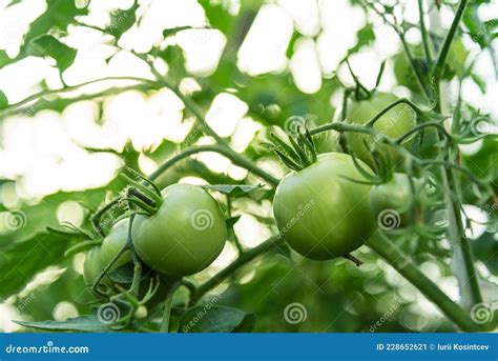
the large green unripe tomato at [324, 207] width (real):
2.5 inches
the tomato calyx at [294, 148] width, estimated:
1.3 inches
